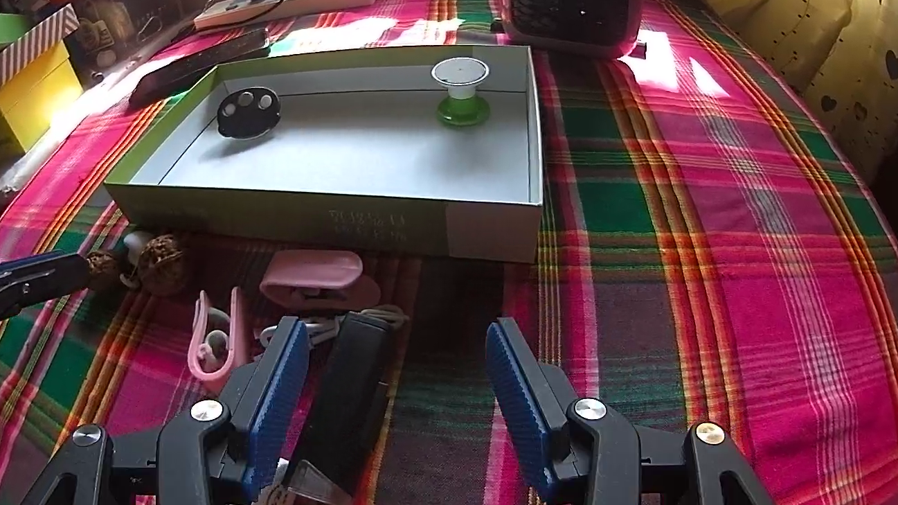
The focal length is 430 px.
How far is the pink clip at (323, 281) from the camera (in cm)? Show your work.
Actual size ≈ 4.7 cm
Endpoints: (261, 281), (374, 281)
Size in pixels = 374 - 261 = 113 px
Depth = focal length · actual size / size in pixels = 430 · 4.7 / 113 = 17.9 cm
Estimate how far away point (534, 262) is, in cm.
18.0
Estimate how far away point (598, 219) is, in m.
0.19
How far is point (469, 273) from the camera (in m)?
0.18
